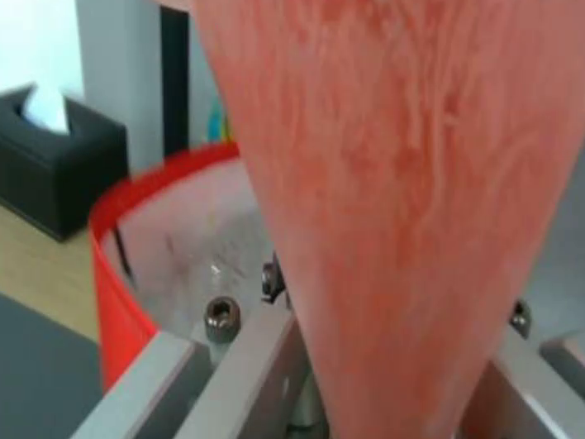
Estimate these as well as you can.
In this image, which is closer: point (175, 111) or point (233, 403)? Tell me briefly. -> Looks like point (233, 403).
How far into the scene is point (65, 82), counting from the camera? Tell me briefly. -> The camera is 69.4 cm from point (65, 82).
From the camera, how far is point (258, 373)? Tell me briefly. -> Point (258, 373) sits about 7.4 cm away.
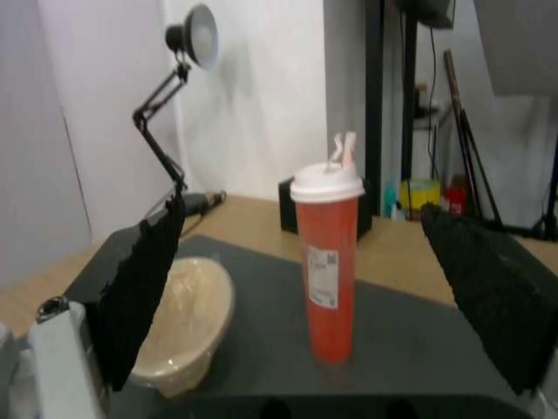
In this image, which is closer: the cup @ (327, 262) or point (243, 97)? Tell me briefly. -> Looks like the cup @ (327, 262).
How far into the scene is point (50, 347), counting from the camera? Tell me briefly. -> The camera is 6.0 cm from point (50, 347).
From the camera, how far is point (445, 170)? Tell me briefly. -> Point (445, 170) sits about 251.7 cm away.
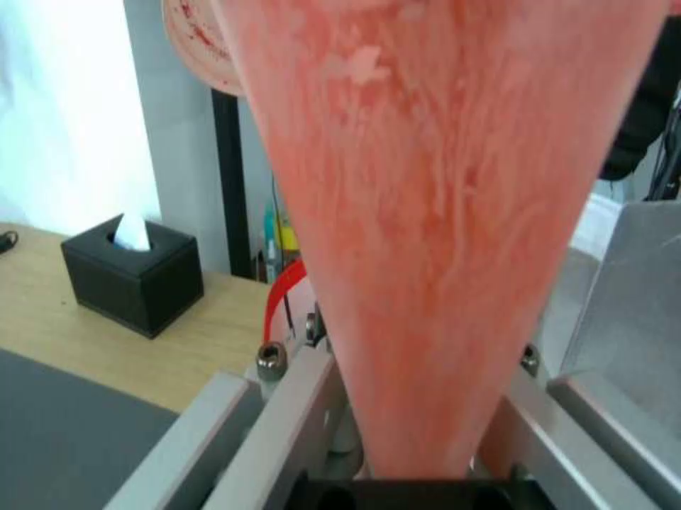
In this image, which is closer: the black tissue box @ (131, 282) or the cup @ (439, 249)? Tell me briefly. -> Looks like the cup.
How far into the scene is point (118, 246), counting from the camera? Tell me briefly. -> The camera is 59.5 cm from point (118, 246).
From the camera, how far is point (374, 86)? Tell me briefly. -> Point (374, 86) sits about 4.6 cm away.
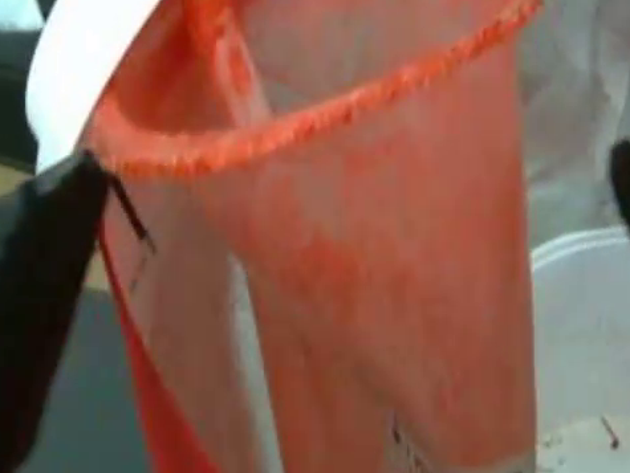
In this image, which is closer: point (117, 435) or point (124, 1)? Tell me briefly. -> Looks like point (124, 1).
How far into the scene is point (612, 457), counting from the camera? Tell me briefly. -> The camera is 38.1 cm from point (612, 457).
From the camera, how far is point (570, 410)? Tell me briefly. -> Point (570, 410) sits about 39.3 cm away.
